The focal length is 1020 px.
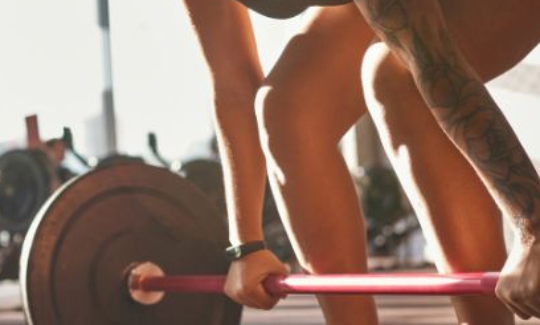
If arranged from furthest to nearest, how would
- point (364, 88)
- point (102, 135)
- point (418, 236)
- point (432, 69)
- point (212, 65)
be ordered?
1. point (418, 236)
2. point (102, 135)
3. point (212, 65)
4. point (364, 88)
5. point (432, 69)

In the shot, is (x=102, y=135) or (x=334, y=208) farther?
(x=102, y=135)

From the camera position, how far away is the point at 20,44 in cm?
734

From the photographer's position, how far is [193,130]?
27.9 feet

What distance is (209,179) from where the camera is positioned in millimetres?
5013

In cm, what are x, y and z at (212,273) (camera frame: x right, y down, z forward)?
(-11, 21, 193)

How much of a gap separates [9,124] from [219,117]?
5817mm

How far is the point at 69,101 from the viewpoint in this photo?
7.71 meters

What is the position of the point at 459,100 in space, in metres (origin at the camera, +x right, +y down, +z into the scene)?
(0.20, -0.07, 1.12)

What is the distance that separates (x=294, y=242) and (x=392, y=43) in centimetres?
47

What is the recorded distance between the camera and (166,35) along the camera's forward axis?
8181mm

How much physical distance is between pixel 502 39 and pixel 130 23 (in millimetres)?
6795

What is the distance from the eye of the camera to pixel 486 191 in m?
1.39

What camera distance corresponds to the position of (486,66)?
138 centimetres

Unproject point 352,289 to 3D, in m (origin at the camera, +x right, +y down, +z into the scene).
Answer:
(0.10, 0.16, 1.32)

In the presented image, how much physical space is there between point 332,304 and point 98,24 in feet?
21.6

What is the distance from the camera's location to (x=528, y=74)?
8725 millimetres

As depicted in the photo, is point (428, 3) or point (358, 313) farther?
point (358, 313)

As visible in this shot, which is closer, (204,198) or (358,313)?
(358,313)

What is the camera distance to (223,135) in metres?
1.68

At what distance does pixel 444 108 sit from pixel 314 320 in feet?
9.47

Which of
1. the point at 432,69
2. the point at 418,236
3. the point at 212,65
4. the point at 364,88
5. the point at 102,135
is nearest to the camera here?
the point at 432,69

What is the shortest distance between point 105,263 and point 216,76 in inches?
16.0
